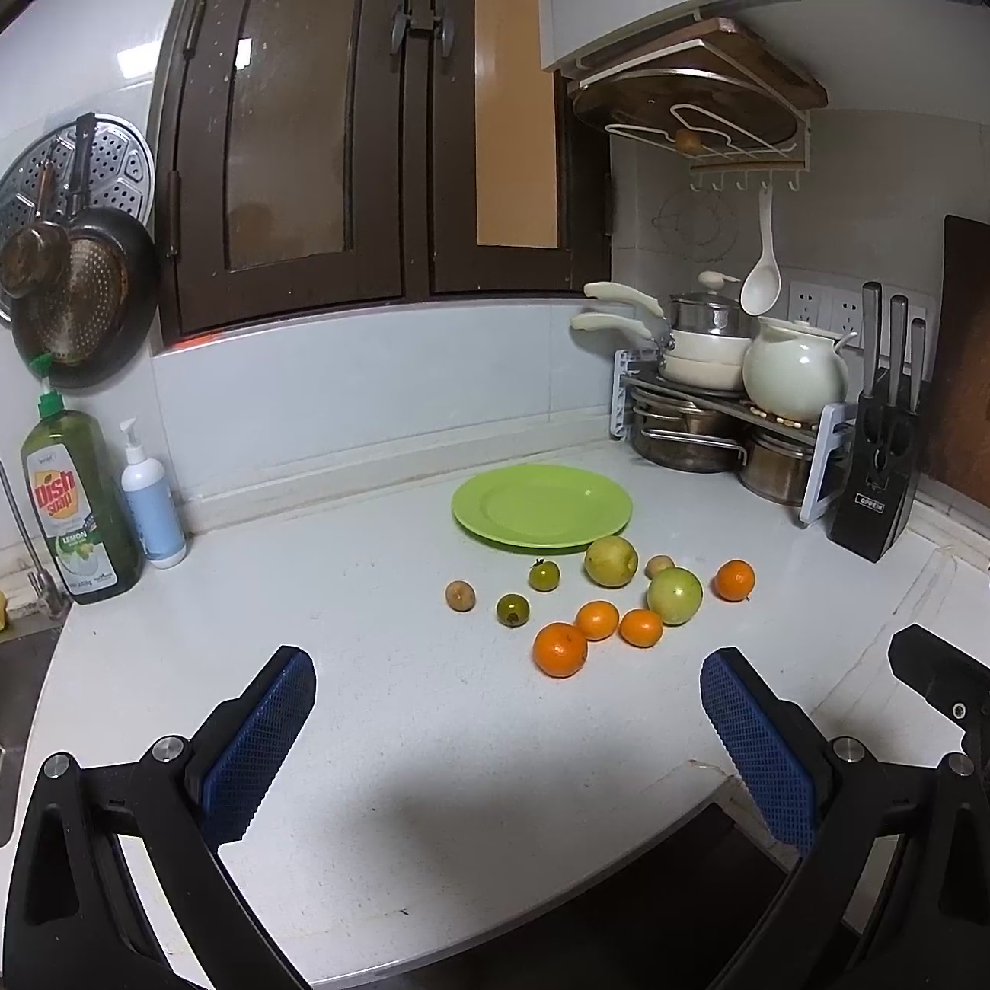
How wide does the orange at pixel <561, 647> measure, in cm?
4.1 cm
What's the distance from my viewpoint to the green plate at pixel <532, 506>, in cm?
59.9 cm
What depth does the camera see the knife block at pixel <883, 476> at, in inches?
17.1 in
